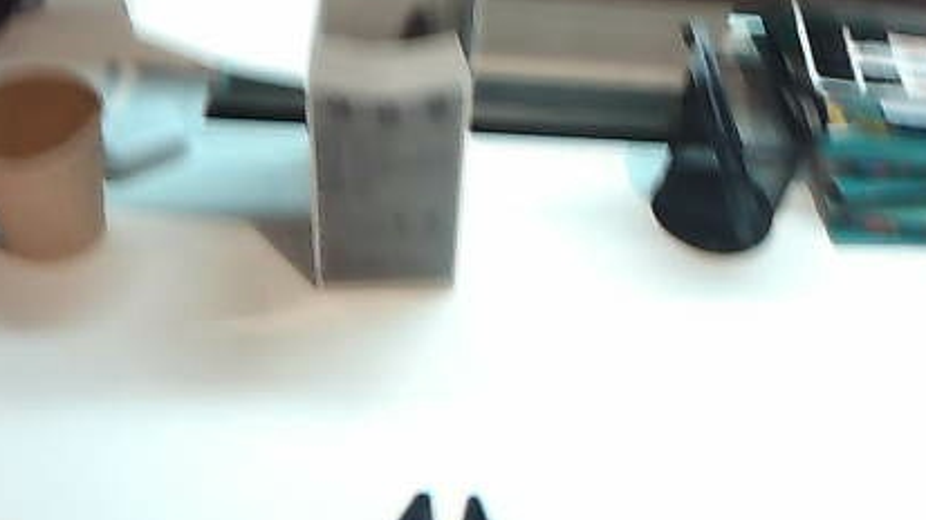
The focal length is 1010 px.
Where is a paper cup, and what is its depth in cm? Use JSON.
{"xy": [23, 133], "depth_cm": 55.9}
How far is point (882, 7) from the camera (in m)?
0.807
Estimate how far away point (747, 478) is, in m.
0.537
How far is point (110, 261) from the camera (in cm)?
58.2
